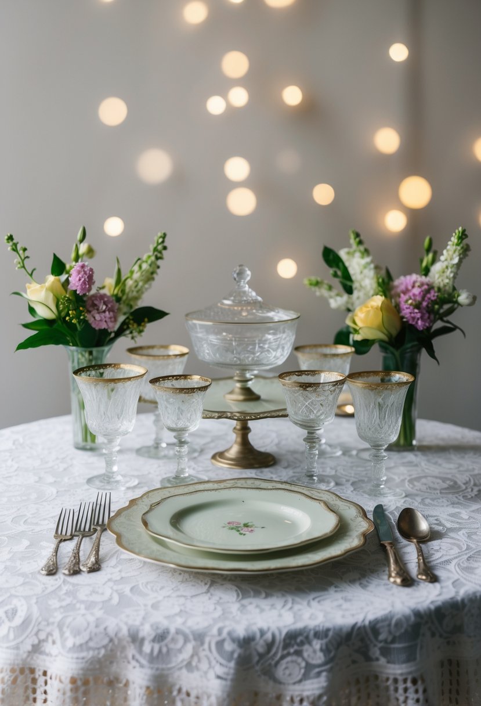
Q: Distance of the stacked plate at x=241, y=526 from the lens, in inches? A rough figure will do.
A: 46
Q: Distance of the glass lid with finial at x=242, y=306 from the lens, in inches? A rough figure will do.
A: 60
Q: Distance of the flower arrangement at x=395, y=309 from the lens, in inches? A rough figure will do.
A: 60
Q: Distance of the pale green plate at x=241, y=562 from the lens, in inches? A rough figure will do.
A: 43
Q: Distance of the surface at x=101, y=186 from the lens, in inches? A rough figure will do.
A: 79
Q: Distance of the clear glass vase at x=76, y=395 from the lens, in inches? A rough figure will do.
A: 60
